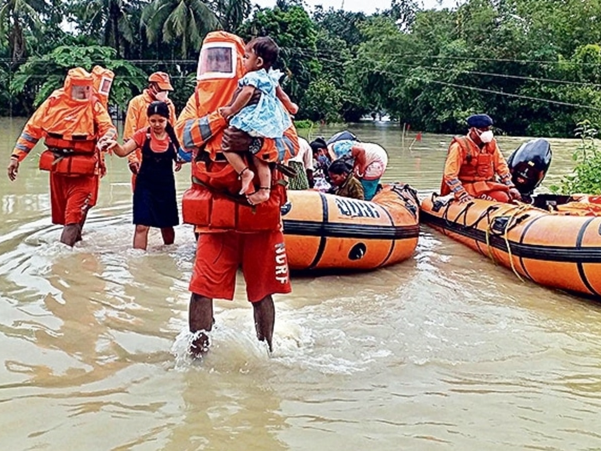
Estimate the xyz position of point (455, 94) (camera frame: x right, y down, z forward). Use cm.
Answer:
(652, -553, 3165)

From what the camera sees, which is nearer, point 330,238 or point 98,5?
point 330,238

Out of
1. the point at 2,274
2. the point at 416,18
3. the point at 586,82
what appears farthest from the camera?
the point at 416,18

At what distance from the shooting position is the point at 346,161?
271 inches

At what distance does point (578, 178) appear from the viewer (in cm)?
963

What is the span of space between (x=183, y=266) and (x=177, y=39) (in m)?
28.1

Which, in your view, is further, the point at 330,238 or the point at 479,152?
the point at 479,152

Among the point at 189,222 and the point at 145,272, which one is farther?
the point at 145,272

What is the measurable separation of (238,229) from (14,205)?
18.5ft

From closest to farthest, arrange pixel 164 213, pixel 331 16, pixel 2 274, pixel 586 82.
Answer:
1. pixel 2 274
2. pixel 164 213
3. pixel 586 82
4. pixel 331 16

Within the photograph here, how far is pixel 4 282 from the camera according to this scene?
5007 millimetres

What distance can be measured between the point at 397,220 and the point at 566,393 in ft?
9.35

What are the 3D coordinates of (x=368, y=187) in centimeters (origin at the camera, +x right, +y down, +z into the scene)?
(64, -36, 707)

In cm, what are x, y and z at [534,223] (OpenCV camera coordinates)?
(184, -1, 590)

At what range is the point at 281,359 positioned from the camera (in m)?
3.72

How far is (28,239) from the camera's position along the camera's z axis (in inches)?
254

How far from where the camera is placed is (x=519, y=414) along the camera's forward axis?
10.5 feet

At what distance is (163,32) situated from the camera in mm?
30694

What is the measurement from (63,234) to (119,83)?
947 inches

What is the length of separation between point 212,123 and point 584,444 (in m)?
2.07

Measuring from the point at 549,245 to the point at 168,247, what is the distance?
3.14m

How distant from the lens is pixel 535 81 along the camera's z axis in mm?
31356

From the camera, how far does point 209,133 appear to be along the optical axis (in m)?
3.46
